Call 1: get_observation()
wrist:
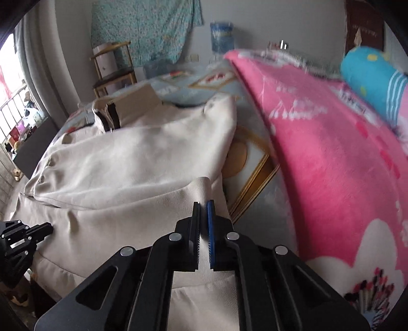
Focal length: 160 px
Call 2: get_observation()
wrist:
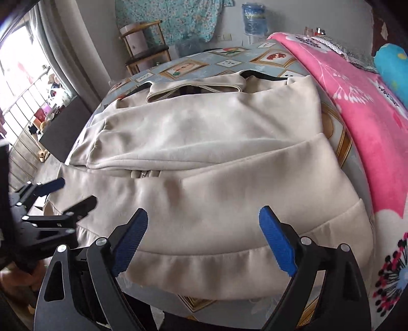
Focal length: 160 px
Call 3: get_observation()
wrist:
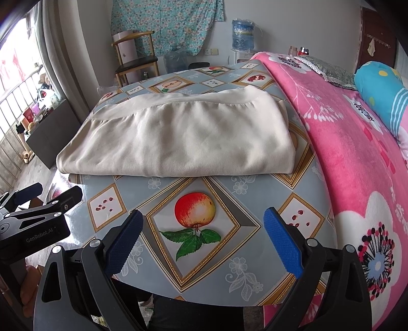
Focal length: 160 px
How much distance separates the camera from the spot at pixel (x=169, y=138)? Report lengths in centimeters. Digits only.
26.6
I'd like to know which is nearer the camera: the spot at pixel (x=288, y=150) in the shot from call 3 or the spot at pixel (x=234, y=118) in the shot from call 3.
spot at pixel (x=288, y=150) in the shot from call 3
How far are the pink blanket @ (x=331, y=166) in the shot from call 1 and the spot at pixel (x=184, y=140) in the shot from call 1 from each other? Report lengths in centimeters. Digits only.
20.7
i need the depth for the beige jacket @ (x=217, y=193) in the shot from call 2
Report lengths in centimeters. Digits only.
15.3
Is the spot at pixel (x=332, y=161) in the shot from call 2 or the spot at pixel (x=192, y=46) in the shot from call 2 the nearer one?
spot at pixel (x=332, y=161) in the shot from call 2
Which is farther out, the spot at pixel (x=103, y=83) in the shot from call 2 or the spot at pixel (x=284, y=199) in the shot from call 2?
spot at pixel (x=103, y=83) in the shot from call 2
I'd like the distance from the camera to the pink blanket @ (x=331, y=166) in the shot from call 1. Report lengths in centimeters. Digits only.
15.0
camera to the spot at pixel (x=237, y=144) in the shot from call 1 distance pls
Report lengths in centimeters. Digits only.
20.5
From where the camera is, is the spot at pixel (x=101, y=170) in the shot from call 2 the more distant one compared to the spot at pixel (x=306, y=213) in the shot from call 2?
yep
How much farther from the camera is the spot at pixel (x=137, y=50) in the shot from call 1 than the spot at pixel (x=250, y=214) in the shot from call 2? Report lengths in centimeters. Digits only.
120.4
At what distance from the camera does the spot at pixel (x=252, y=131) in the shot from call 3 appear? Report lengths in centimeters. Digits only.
26.9
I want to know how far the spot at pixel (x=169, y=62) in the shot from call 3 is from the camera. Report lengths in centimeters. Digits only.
146.9
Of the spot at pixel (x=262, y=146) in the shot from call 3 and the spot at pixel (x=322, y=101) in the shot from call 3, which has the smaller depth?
spot at pixel (x=262, y=146) in the shot from call 3
